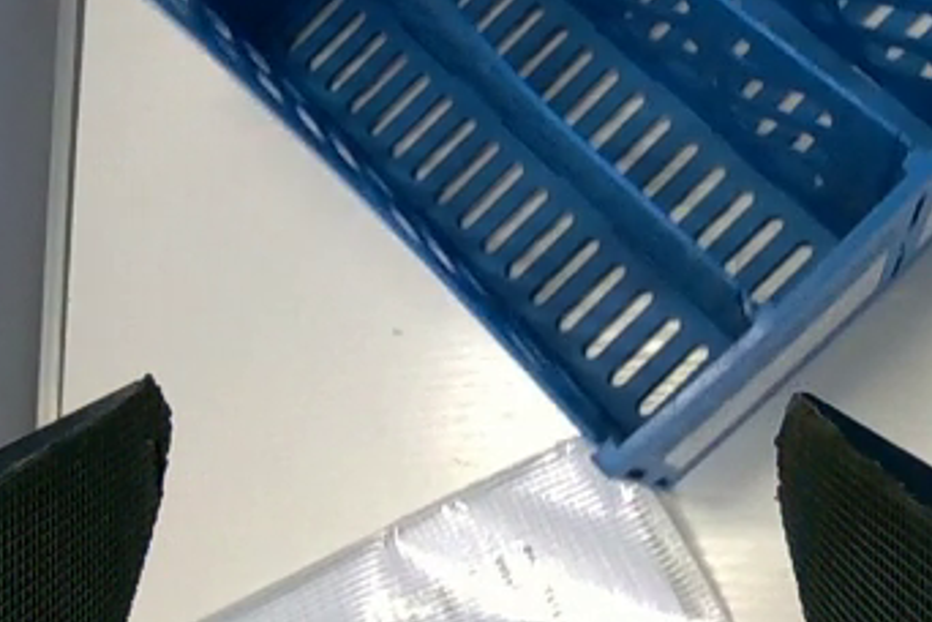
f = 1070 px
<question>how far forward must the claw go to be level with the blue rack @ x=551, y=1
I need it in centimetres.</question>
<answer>27.4 cm</answer>
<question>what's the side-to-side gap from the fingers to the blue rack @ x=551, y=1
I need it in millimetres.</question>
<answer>Right by 20 mm</answer>
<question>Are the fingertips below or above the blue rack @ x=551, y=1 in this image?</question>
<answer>Below</answer>
